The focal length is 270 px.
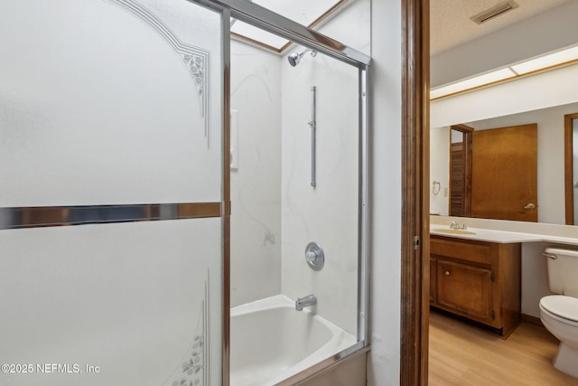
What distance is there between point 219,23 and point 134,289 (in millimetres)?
931

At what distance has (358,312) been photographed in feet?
4.77

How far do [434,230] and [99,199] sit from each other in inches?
104

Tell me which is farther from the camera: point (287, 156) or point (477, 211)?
point (477, 211)

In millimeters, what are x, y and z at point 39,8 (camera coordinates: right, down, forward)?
(-631, -466, 694)

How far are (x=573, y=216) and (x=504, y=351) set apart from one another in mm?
1169

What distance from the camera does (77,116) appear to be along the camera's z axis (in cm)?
75

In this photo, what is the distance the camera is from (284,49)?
1.85m

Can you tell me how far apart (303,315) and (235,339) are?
0.45 metres

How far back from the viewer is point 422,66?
1273 mm

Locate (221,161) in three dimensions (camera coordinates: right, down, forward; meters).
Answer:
(-0.24, -0.11, 0.98)

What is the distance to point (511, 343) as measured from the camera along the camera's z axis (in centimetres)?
207

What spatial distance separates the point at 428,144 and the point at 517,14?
62.8 inches

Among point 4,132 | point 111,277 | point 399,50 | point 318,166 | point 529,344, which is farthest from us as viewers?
point 529,344

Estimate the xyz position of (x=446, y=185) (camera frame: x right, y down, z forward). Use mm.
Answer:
(1648, -76, 2873)

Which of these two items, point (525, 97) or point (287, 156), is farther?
point (525, 97)

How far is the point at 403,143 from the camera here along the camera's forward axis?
1280 millimetres

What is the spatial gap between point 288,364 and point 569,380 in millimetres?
1712

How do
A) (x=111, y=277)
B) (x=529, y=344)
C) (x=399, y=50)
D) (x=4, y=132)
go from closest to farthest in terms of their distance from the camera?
(x=4, y=132) < (x=111, y=277) < (x=399, y=50) < (x=529, y=344)

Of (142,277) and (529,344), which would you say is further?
(529,344)

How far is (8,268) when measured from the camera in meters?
0.67

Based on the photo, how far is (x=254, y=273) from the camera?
1984 millimetres

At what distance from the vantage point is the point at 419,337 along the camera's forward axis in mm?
1280
